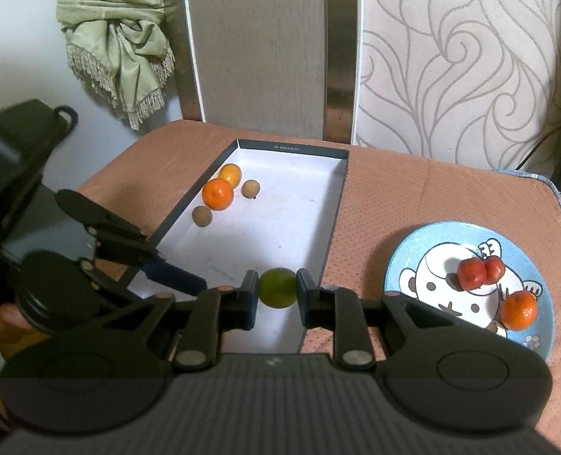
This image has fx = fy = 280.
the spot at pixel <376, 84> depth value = 477 millimetres
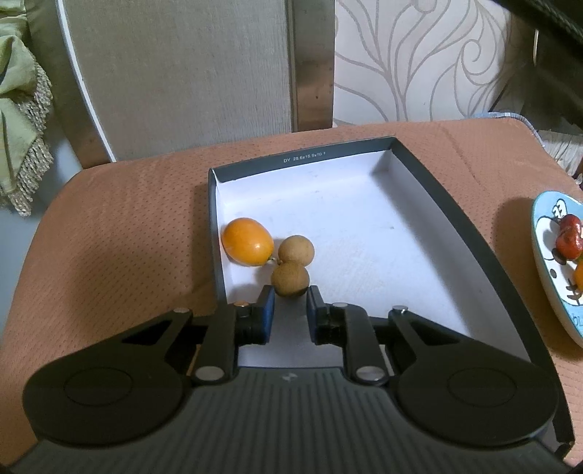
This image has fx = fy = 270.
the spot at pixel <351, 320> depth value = 92 millimetres
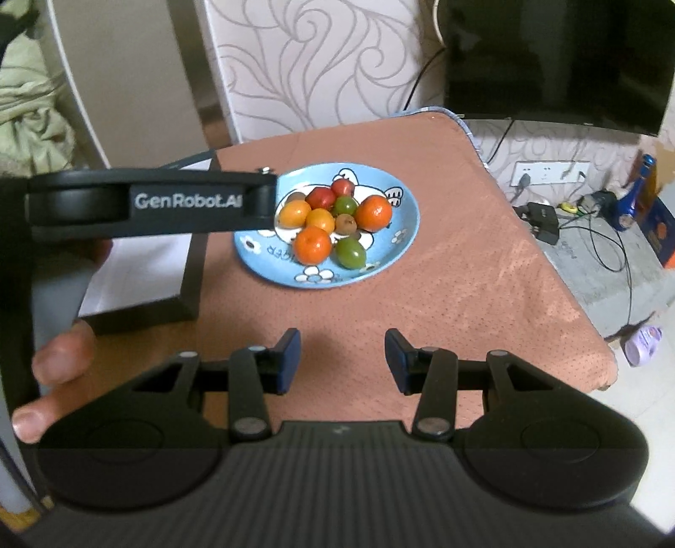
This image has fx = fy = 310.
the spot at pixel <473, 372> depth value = 86 millimetres
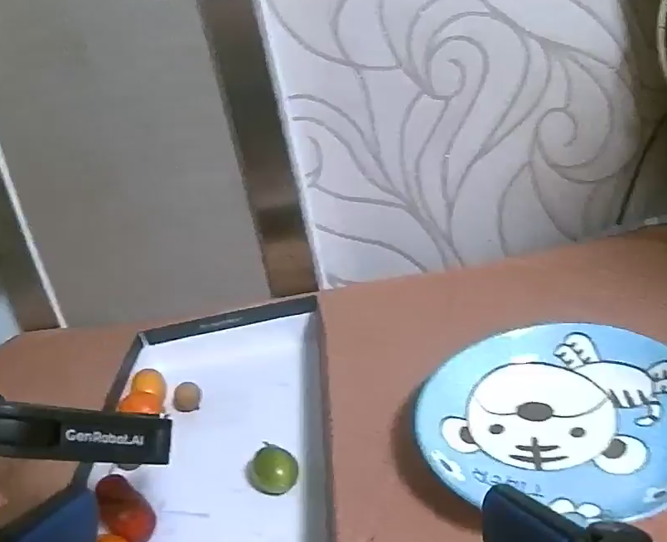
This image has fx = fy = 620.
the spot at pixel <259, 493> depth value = 386 millimetres
